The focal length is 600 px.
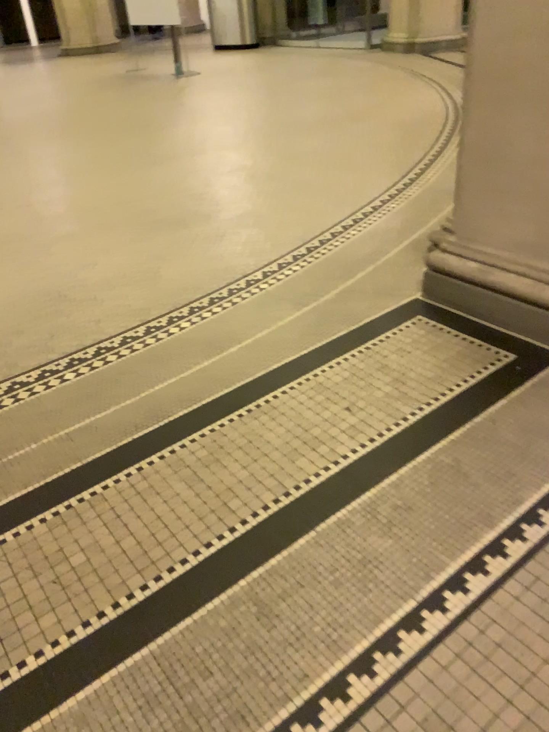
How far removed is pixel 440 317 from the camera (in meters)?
2.63

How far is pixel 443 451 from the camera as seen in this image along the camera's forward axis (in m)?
1.89

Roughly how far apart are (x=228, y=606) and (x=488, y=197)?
1.84 metres

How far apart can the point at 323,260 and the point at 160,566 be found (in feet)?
6.67

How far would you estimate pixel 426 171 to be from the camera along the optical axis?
445 cm

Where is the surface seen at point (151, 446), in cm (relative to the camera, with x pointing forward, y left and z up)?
(203, 41, -30)

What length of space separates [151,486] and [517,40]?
194 centimetres

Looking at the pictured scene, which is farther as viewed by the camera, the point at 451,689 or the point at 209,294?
the point at 209,294

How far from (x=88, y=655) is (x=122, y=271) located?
2.30 m

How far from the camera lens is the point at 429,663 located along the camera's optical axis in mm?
1324

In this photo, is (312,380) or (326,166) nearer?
(312,380)

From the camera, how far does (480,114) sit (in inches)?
90.1

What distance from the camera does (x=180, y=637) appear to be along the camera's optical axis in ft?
4.67

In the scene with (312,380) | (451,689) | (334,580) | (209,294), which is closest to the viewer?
(451,689)

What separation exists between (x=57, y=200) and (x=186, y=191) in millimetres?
988

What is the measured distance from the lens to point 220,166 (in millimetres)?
4988

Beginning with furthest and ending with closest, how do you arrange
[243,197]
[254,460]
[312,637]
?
[243,197] → [254,460] → [312,637]

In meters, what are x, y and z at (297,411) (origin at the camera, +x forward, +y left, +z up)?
(2.13, -0.09, -0.19)

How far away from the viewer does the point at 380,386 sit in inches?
87.4

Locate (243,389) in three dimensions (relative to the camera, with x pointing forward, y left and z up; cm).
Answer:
(227, 11, -12)

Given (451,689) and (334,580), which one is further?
(334,580)

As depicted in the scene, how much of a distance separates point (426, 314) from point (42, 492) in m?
1.71

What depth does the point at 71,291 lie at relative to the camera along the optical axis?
10.4ft
